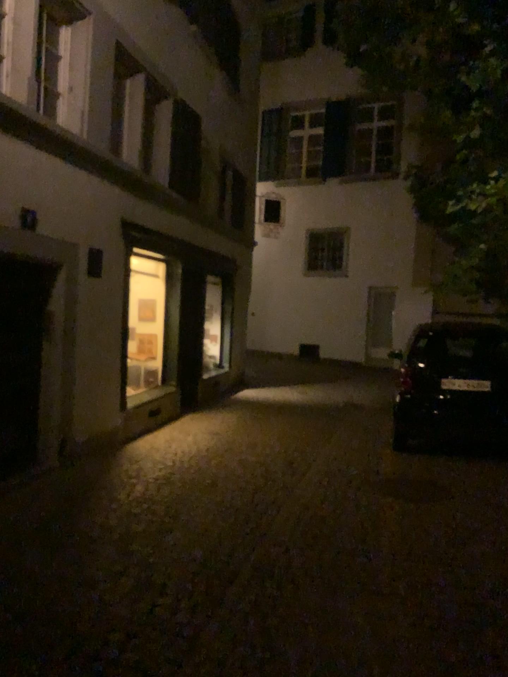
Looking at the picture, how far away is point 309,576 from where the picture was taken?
345 centimetres

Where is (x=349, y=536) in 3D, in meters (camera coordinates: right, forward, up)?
(0.69, 4.07, -1.47)

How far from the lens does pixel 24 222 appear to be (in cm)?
440

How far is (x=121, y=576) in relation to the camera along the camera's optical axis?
3.31 m

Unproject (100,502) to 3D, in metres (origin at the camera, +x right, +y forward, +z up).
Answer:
(-1.19, 4.44, -1.34)

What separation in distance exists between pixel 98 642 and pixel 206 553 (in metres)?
1.15

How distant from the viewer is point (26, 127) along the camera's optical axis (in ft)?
14.6

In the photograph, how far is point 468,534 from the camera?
4.12 meters

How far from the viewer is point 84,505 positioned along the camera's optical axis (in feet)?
14.3

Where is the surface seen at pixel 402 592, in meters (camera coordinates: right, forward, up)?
(0.85, 3.26, -1.50)

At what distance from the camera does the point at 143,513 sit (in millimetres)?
4309

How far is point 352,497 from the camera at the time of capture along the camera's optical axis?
16.1 ft

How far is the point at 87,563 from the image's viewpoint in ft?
11.3

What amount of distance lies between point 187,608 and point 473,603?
1.57 meters
